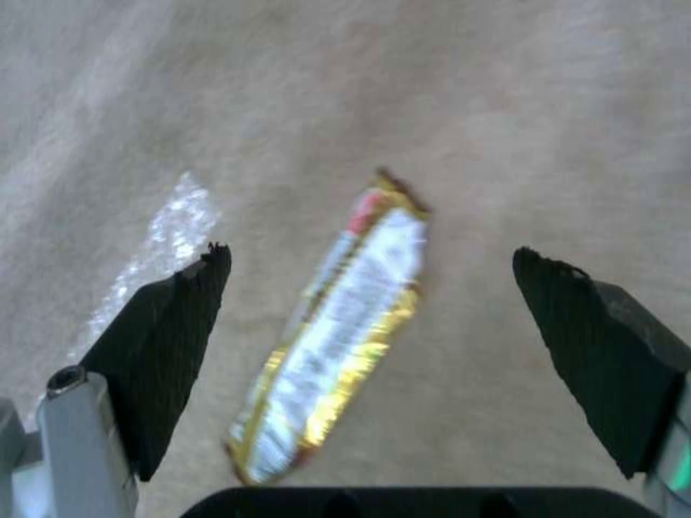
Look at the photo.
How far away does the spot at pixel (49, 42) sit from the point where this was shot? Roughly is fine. Roughly 34 cm.
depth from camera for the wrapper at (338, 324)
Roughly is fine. Roughly 26 cm.
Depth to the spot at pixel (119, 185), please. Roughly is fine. Roughly 31 cm.
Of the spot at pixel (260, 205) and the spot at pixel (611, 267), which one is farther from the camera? The spot at pixel (260, 205).
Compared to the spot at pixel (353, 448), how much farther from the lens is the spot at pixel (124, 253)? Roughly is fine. Roughly 5 cm.
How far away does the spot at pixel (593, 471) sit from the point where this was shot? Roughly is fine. Roughly 22 cm.
